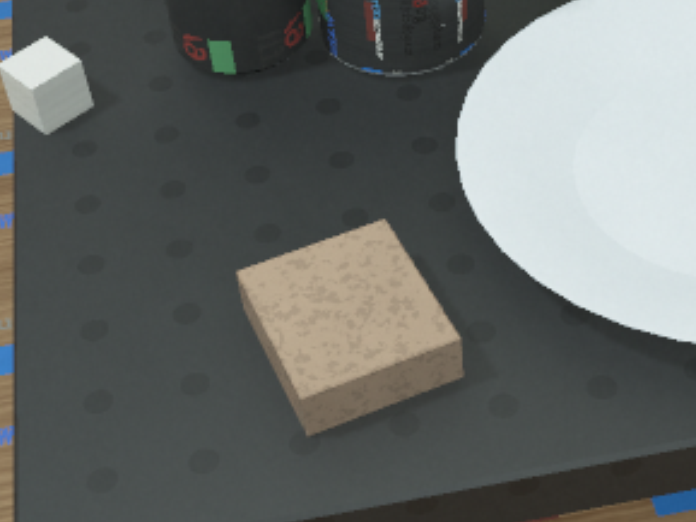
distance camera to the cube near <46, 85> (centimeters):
62.2
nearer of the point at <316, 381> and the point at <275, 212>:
point at <316, 381>
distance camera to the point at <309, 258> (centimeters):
53.8
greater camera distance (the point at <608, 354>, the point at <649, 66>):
point at <649, 66>
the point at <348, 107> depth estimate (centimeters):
63.1
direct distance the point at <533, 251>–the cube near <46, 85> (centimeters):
22.5
